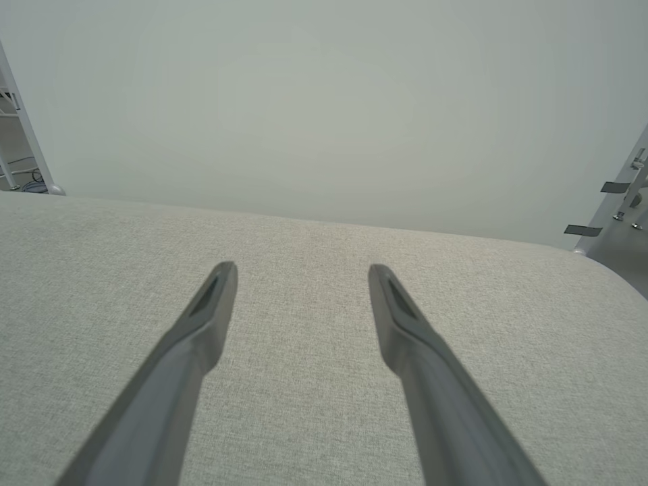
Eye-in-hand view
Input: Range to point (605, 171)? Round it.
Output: 61 cm
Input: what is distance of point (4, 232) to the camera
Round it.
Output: 36 cm
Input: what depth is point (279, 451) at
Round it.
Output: 21 cm
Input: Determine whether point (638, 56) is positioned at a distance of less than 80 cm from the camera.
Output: yep
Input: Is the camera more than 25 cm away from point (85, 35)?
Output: yep
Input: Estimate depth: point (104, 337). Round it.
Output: 26 cm
